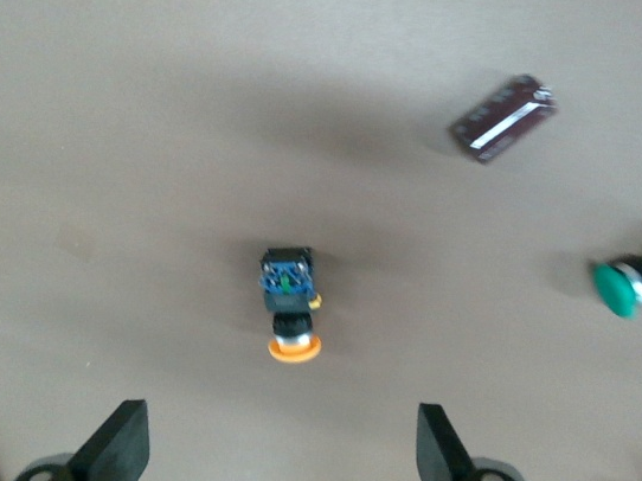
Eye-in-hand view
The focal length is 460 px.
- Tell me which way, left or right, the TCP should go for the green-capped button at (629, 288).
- That's right.
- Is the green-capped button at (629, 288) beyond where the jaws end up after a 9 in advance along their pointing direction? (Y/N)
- N
